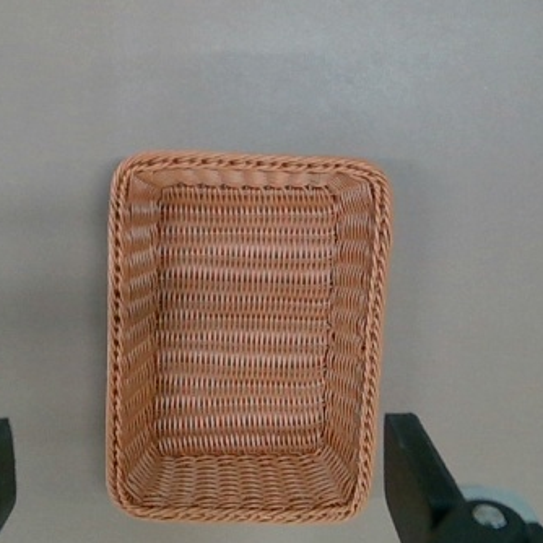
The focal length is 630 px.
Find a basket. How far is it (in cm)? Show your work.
Position in the image: (249, 259)
Edges: (244, 520), (250, 156)
Size in the image = sqrt((250 - 244)^2 + (520 - 156)^2) = 364 px
True size: about 33.3 cm
Depth = focal length * true size / size in the image = 630 * 33.3 / 364 = 57.6 cm
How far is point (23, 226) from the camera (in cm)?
60.0
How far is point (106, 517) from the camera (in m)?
0.633
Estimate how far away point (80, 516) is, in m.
0.633
